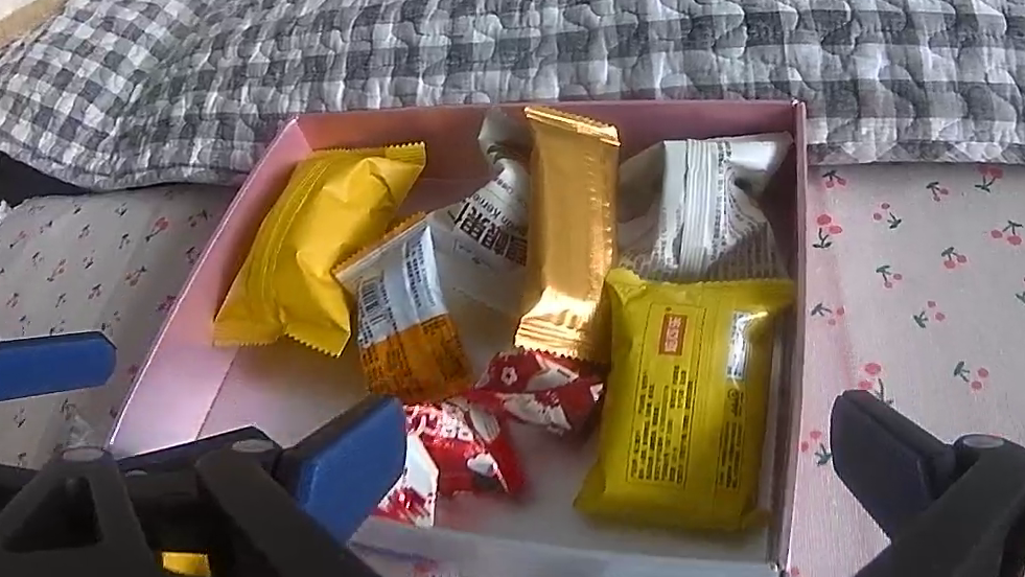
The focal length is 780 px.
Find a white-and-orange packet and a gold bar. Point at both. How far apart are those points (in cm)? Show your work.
White-and-orange packet: pixel (405, 317), depth ≈ 28.7 cm
Gold bar: pixel (566, 244), depth ≈ 27.7 cm
Offset in the image plane ≈ 6.8 cm
Depth offset = 28.7 − 27.7 = 1.0 cm
Distance = √(offset in the image plane² + depth offset²) = √(6.8² + 1.0²) = 6.9 cm
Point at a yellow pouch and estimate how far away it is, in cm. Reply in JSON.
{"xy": [309, 254], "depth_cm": 30.2}
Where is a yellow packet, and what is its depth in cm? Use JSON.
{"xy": [685, 390], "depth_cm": 24.0}
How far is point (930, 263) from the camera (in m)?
0.303
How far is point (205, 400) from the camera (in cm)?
30.1
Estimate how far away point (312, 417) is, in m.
0.296
